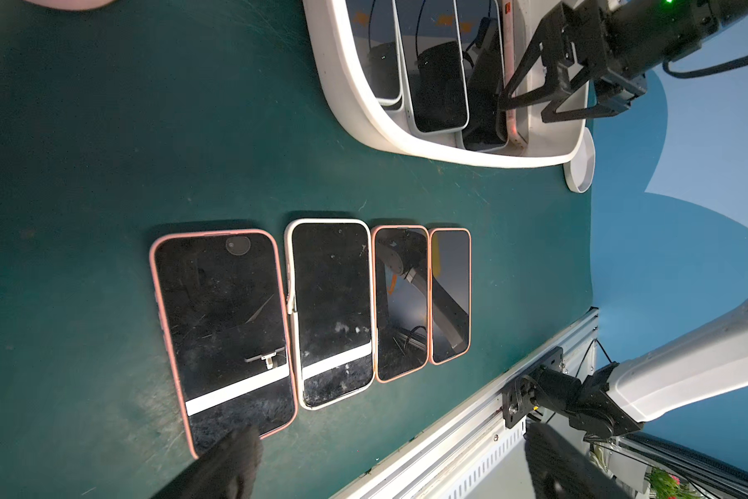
Query: Looking at this frame, how far are the fingertips from the pink-cased phone at (239, 231) (cm)? Leave out the unit.
Result: 16.6
